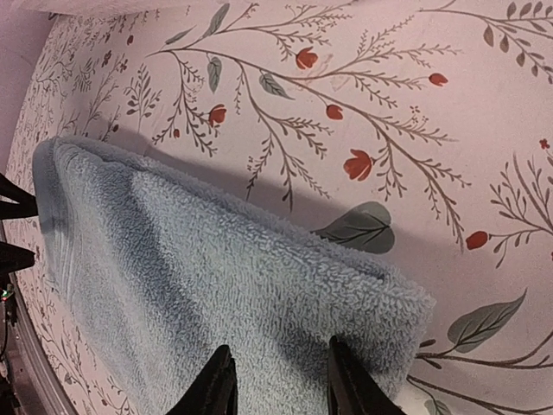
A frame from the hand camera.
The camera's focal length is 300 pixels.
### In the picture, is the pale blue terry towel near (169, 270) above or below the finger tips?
In the picture, the pale blue terry towel near (169, 270) is above the finger tips.

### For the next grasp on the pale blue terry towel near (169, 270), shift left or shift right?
Left for the pale blue terry towel near (169, 270).

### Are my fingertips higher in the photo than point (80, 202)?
No.

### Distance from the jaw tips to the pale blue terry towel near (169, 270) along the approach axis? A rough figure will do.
Looks like 4 cm.

